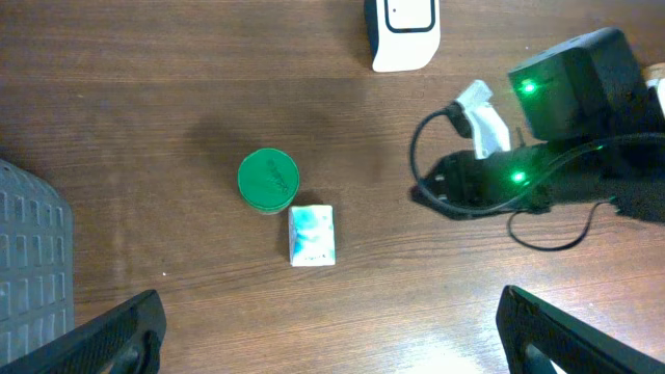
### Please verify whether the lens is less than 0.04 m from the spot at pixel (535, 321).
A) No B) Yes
A

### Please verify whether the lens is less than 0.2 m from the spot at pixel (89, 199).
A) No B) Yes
A

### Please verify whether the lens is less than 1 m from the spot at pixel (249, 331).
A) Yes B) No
A

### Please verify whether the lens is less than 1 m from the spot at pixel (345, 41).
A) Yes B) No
A

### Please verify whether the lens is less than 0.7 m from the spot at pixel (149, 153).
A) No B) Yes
B

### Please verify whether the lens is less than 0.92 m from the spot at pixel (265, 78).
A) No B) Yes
B

